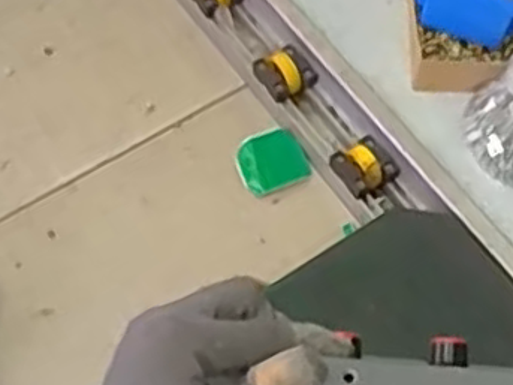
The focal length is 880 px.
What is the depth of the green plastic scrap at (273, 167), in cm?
96.3
